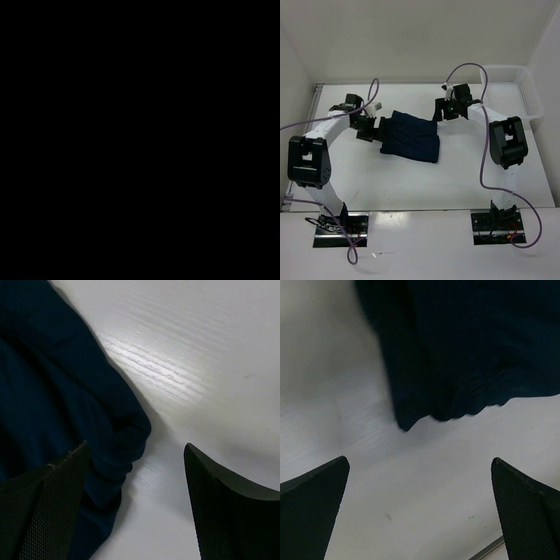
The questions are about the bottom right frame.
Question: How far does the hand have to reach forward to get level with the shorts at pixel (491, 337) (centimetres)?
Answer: 7.3 centimetres

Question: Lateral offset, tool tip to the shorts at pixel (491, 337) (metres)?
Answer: 0.048 metres right

